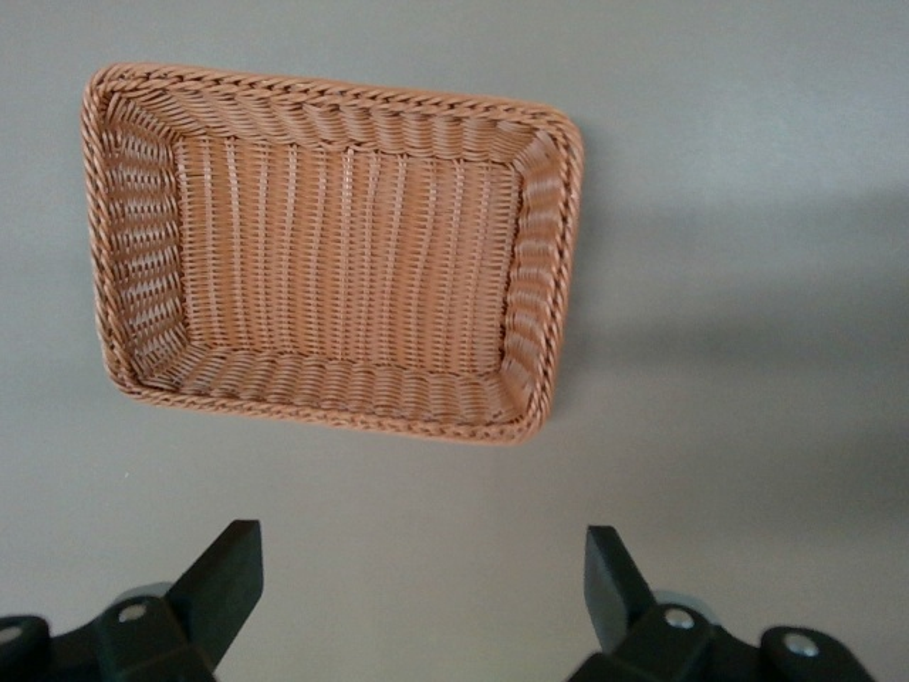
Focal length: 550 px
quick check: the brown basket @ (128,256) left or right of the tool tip Looks like left.
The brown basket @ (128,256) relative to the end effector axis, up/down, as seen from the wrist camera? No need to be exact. 11cm up relative to the gripper axis.
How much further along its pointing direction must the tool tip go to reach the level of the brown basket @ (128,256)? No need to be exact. Roughly 26cm ahead of the tips.
